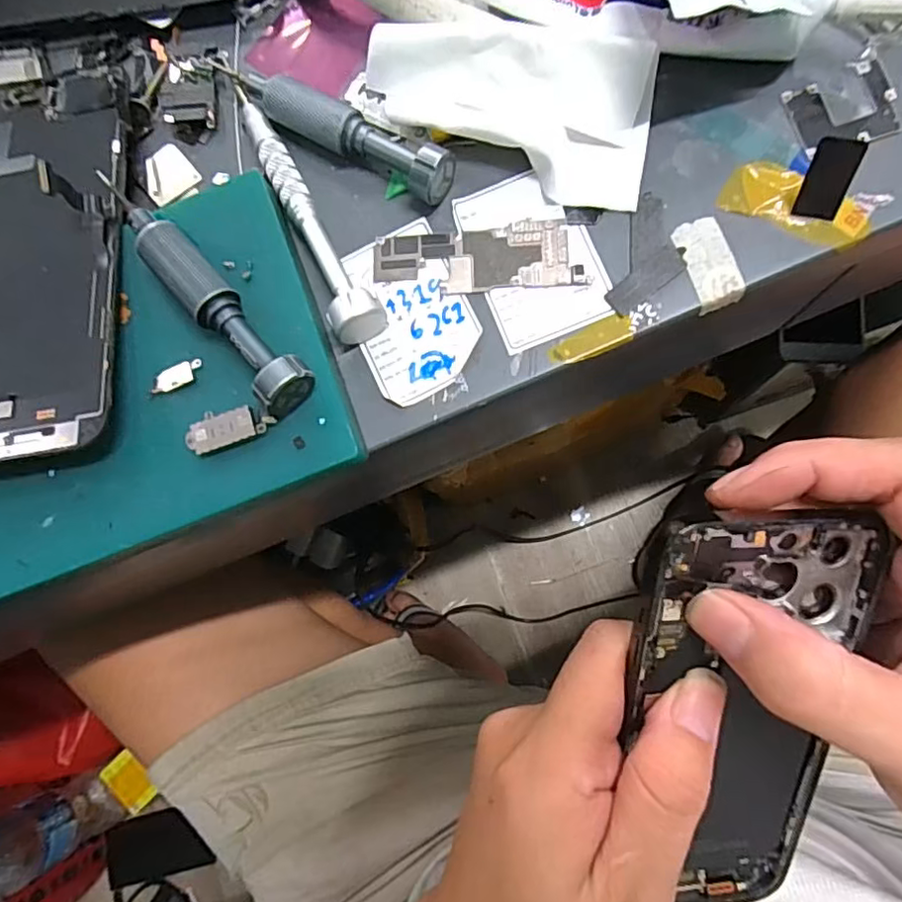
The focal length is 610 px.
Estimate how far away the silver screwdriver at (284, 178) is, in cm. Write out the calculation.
Edge pixels: (236, 84), (366, 343)
True size across the line of sight ≈ 10.1 cm
Size in pixels = √((366 − 236)² + (343 − 84)²) = 290 px
Distance from the camera = focal length × true size ÷ size in pixels = 610 × 10.1 ÷ 290 = 21.2 cm
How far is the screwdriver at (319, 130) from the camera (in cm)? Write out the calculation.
Edge pixels: (205, 57), (450, 187)
True size across the line of sight ≈ 9.7 cm
Size in pixels = √((450 − 205)² + (187 − 57)²) = 277 px
Distance from the camera = focal length × true size ÷ size in pixels = 610 × 9.7 ÷ 277 = 21.4 cm
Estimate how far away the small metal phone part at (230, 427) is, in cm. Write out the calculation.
Edge pixels: (185, 445), (272, 417)
True size across the line of sight ≈ 2.9 cm
Size in pixels = √((272 − 185)² + (445 − 417)²) = 91 px
Distance from the camera = focal length × true size ÷ size in pixels = 610 × 2.9 ÷ 91 = 19.4 cm
